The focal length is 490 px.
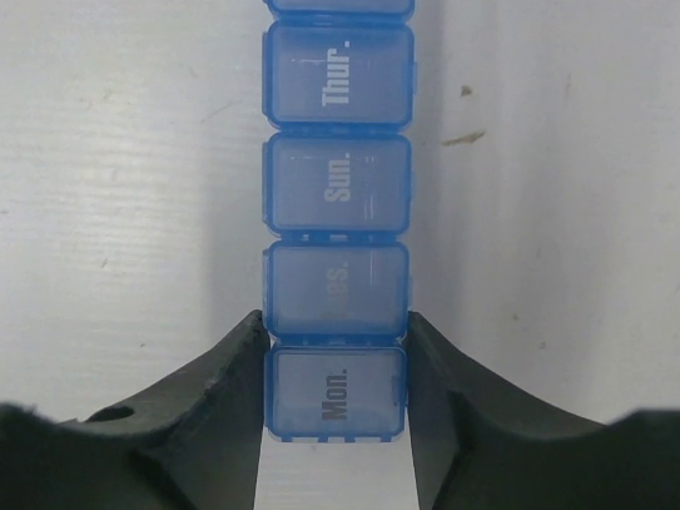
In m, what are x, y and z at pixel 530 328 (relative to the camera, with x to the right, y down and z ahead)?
(0.074, 0.029, 0.188)

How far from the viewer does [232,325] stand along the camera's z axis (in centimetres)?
18.2

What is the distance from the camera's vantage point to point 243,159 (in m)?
0.171

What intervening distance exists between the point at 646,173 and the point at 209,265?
0.540 ft

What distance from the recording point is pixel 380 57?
0.128m

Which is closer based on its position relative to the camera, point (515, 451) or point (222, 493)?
point (515, 451)

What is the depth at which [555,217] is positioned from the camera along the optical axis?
0.180 metres

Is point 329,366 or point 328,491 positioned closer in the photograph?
point 329,366

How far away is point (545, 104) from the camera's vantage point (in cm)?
17.3

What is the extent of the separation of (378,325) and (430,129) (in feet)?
0.253

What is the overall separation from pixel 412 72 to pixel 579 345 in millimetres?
128

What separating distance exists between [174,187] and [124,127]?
0.085 ft

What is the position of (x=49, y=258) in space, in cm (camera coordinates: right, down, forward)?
(-10.4, 0.1, 17.4)

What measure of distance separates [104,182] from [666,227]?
0.681 ft

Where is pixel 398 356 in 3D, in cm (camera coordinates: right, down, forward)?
(1.6, 2.8, 13.4)

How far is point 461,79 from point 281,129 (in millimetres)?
74

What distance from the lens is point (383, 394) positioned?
134 mm

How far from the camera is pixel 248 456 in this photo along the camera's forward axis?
0.109 meters

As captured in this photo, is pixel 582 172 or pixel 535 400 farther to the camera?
pixel 582 172

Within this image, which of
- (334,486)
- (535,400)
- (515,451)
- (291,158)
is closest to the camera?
(515,451)

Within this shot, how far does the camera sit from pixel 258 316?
0.139 metres

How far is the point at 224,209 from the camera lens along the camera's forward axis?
17.4 cm

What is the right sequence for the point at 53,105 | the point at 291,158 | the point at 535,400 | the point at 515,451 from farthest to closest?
the point at 53,105 → the point at 291,158 → the point at 535,400 → the point at 515,451
